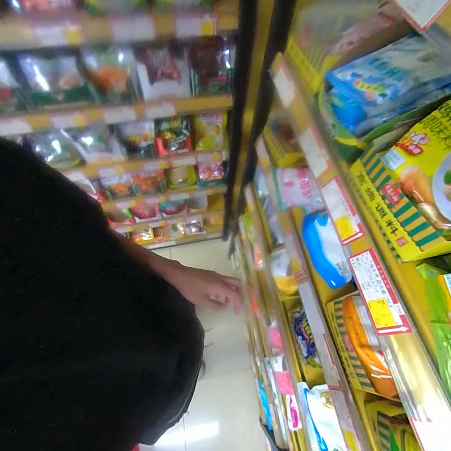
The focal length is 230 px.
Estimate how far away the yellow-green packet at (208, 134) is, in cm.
88.3
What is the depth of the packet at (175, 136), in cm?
82.4
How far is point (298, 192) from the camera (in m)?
0.504
